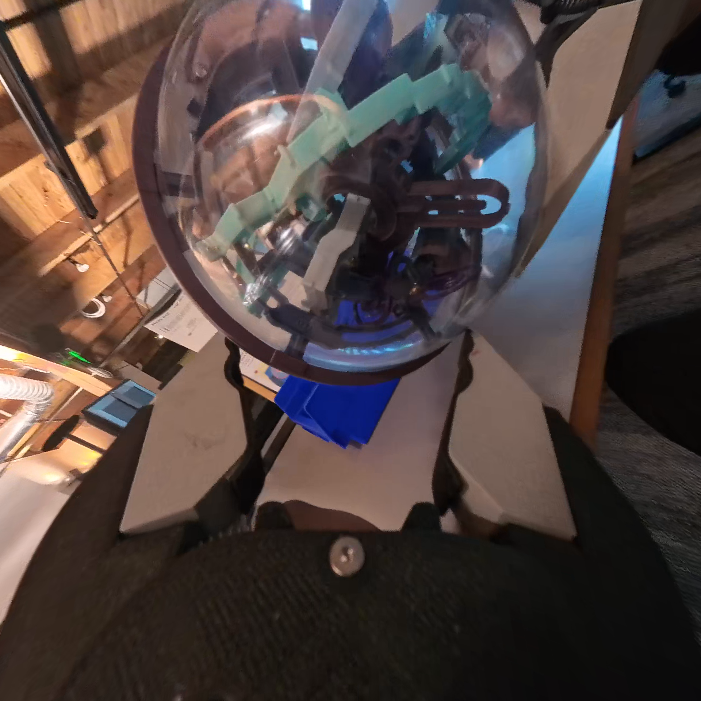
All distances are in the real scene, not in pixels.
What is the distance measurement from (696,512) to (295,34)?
3.434 ft

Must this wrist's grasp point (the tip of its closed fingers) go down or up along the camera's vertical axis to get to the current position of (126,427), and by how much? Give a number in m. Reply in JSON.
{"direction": "down", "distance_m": 0.035}

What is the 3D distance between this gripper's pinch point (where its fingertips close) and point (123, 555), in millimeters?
119

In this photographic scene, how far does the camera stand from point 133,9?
265.4 cm

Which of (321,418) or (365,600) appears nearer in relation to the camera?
(365,600)

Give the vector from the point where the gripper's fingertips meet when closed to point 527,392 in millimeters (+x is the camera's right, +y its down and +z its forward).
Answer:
(54, 28, -62)

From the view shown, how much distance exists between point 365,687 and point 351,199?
10.2 centimetres

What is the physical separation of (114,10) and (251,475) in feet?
14.230

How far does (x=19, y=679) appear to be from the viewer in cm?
4.1

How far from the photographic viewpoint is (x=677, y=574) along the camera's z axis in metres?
0.610

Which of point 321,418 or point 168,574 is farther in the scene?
point 321,418

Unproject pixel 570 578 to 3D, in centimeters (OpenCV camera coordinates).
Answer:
(3.8, 3.9, 5.1)

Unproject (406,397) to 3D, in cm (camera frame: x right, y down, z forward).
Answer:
(7.2, 5.9, 37.3)

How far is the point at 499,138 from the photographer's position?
3.76 inches

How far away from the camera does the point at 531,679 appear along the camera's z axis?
0.038 metres

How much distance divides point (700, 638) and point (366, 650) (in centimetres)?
95.6

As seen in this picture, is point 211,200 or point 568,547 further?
point 211,200

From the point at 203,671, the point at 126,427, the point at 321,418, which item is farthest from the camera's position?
the point at 321,418

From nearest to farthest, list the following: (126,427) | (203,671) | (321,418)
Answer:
(203,671)
(126,427)
(321,418)

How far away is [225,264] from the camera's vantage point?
0.093 m

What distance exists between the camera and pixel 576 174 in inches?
5.07

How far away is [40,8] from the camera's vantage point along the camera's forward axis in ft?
6.921

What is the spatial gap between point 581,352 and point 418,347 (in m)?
0.180

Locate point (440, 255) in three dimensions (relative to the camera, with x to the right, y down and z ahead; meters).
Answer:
(0.031, -0.033, 0.101)

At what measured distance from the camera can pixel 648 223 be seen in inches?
44.97

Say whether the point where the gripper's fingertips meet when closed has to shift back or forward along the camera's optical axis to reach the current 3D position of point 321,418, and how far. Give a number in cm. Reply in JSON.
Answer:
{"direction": "forward", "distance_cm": 20.0}

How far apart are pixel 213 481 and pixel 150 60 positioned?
4640 mm
